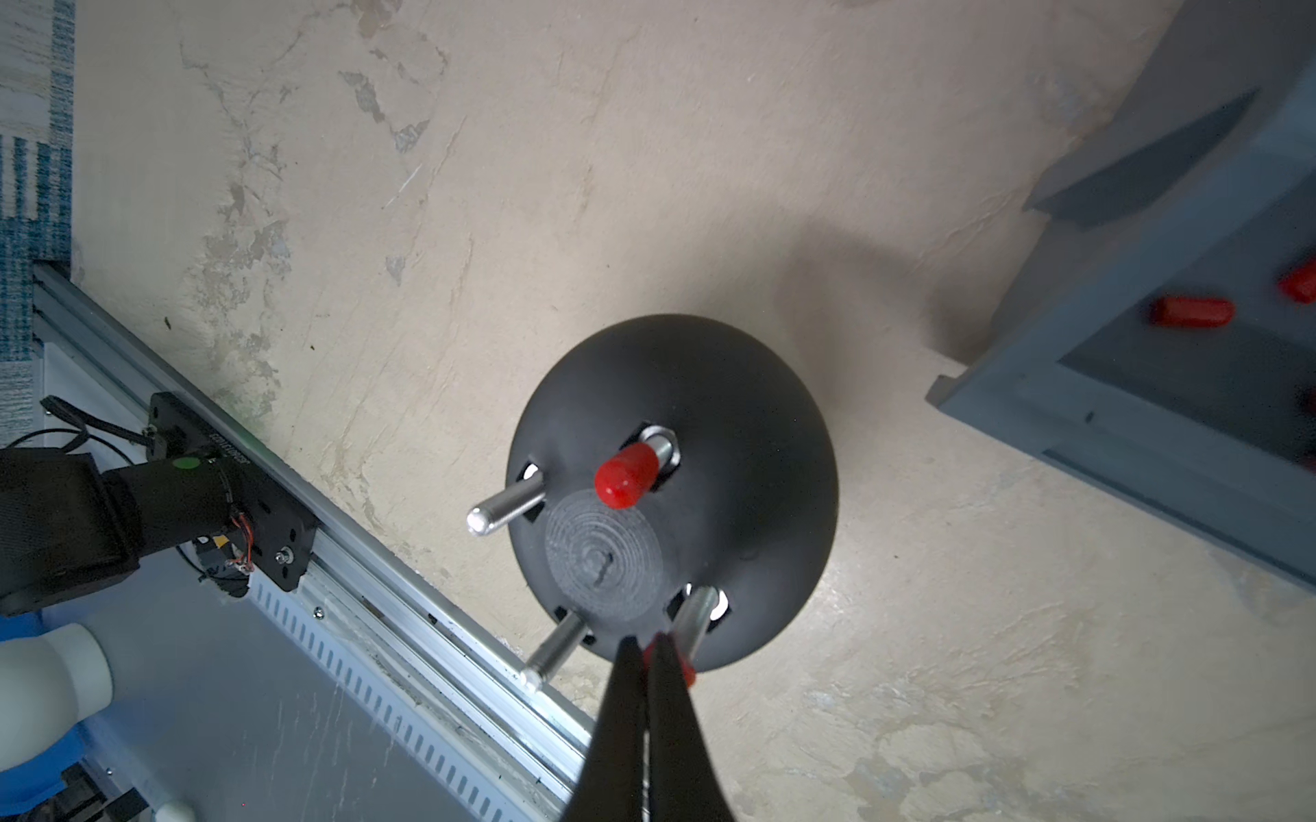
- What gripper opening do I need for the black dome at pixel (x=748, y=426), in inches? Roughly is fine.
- Approximately 4 inches.
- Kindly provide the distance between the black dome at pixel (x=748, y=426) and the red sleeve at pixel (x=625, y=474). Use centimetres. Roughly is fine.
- My estimate is 4 centimetres.
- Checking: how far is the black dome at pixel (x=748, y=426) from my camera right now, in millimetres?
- Roughly 127 millimetres.
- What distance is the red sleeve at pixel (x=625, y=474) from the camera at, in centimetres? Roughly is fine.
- Somewhere near 10 centimetres.
